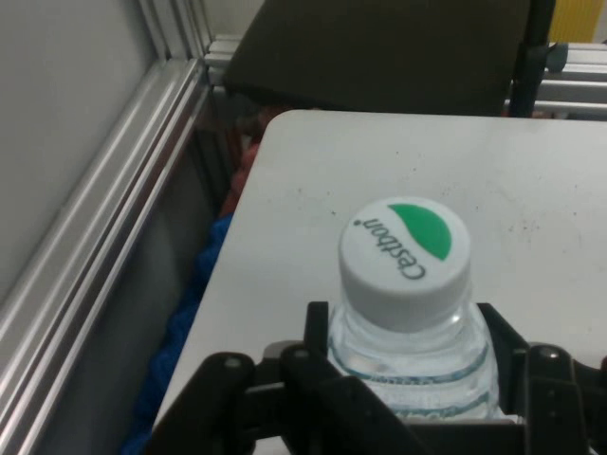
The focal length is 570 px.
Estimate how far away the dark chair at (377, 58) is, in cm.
62.5
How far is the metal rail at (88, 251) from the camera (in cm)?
56.3
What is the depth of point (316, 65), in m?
0.661
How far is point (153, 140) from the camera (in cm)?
66.4
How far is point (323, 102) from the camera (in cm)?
62.7
